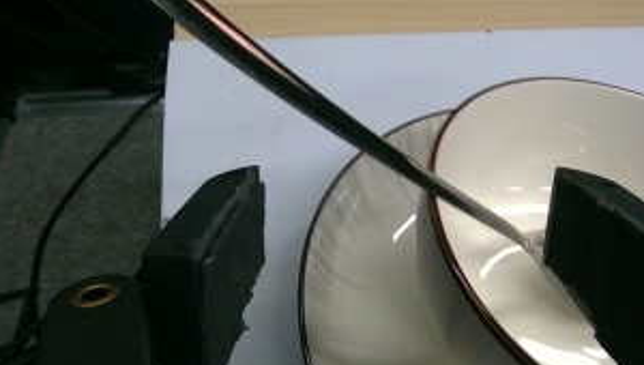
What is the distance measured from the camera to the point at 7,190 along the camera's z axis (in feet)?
3.313

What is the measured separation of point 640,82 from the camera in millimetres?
279

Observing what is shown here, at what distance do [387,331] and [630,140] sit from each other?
10.7 cm

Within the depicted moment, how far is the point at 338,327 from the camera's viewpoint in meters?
0.150

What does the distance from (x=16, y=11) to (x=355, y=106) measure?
110.7 centimetres

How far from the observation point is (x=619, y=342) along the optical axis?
7.5 centimetres

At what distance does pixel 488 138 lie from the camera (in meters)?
0.149

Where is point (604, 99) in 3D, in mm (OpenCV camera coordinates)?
(97, -28, 150)

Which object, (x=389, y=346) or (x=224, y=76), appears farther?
(x=224, y=76)

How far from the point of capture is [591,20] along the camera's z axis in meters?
0.365

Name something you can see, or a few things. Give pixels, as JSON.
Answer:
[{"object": "spoon", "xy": [325, 117]}]

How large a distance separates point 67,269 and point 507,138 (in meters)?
0.936

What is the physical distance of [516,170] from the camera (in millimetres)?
160

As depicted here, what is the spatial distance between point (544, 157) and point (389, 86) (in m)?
0.117

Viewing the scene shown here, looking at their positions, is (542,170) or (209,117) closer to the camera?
(542,170)

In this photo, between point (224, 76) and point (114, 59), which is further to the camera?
point (114, 59)

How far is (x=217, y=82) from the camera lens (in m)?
0.249

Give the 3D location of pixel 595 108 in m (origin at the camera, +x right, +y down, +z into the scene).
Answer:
(0.095, -0.026, 0.152)
